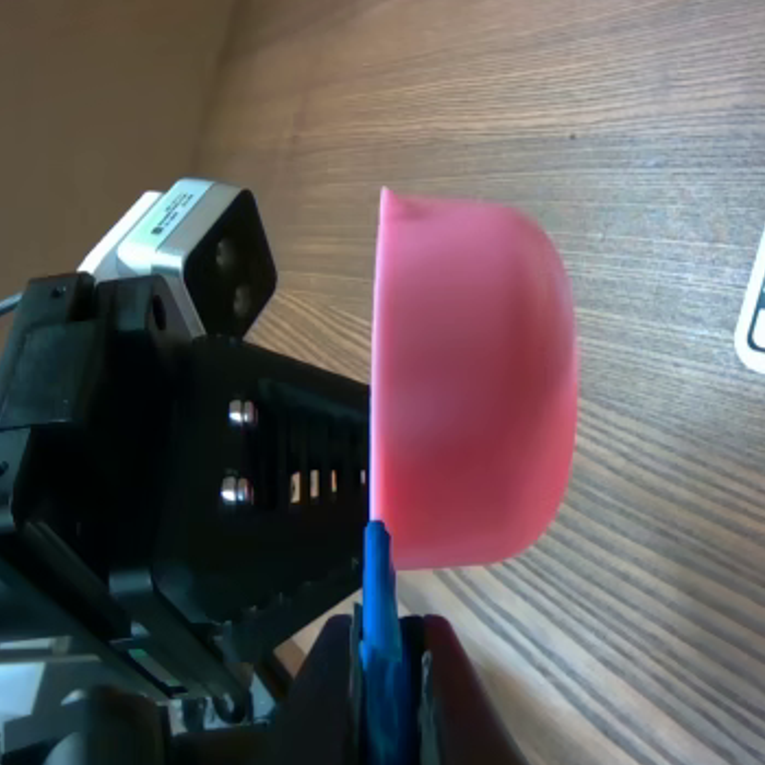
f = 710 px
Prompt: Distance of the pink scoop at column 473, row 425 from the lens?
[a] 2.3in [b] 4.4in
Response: [b] 4.4in

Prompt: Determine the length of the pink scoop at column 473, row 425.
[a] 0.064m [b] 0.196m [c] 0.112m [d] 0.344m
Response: [a] 0.064m

